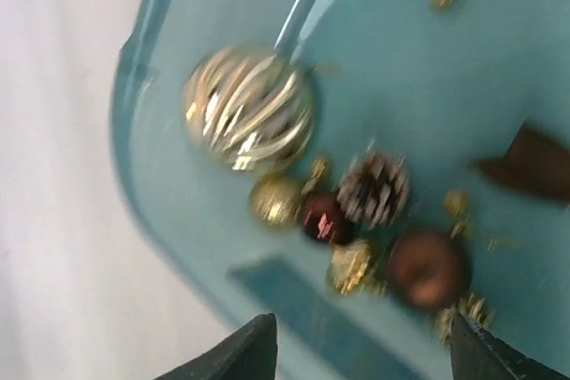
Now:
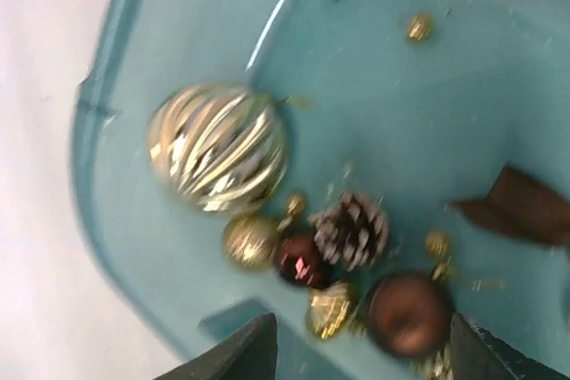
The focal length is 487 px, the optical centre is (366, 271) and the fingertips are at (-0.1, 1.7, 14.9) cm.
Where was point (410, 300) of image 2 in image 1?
[428, 257]
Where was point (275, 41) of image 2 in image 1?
[305, 15]
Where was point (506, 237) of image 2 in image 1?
[522, 195]
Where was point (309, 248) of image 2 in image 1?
[332, 206]
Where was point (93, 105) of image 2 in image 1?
[134, 66]
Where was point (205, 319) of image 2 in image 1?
[231, 269]
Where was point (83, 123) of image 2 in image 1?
[123, 86]
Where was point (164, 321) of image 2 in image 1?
[193, 269]
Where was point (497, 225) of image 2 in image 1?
[514, 184]
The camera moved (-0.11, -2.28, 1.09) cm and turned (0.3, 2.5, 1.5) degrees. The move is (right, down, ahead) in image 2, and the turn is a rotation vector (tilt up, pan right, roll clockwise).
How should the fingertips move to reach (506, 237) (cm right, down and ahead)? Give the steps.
In image 1: (522, 195)
Lens distortion: small
Without the rotation = (522, 195) rotated by (-0.3, -2.5, -1.5) degrees = (497, 195)
Shift in y = 195 − 237 = -42 px
Pixels from centre = 195 − 271 = -76 px
Depth = (focal length × move down − pixels from centre × move ahead) ÷ shift = (487 × (-2.28) − (-76) × 1.09) ÷ (-42) = (-1110.36 − (-82.84)) ÷ (-42) = -1027.52 ÷ (-42) = 24.5 cm
Right of the camera = (x − centre x) × depth ÷ focal length = (506 − 366) × 24.5 ÷ 487 = 7.0 cm
Down from the camera = (y − centre y) × depth ÷ focal length = (237 − 271) × 24.5 ÷ 487 = -1.7 cm
From the fingertips = (right, down, depth) − fingertips = (7.0, -1.7, 24.5) − (-0.1, 1.7, 14.9) = (7.1, -3.4, 9.6) cm
Between the fingers? no
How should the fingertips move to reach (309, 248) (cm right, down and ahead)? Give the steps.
In image 1: (332, 206)
Lens distortion: small
Without the rotation = (332, 206) rotated by (-0.3, -2.5, -1.5) degrees = (309, 210)
Shift in y = 210 − 248 = -38 px
Pixels from centre = 210 − 271 = -61 px
Depth = (focal length × move down − pixels from centre × move ahead) ÷ shift = (487 × (-2.28) − (-61) × 1.09) ÷ (-38) = (-1110.36 − (-66.49)) ÷ (-38) = -1043.87 ÷ (-38) = 27.5 cm
Right of the camera = (x − centre x) × depth ÷ focal length = (309 − 366) × 27.5 ÷ 487 = -3.2 cm
Down from the camera = (y − centre y) × depth ÷ focal length = (248 − 271) × 27.5 ÷ 487 = -1.3 cm
From the fingertips = (right, down, depth) − fingertips = (-3.2, -1.3, 27.5) − (-0.1, 1.7, 14.9) = (-3.1, -3.0, 12.6) cm
Between the fingers? no
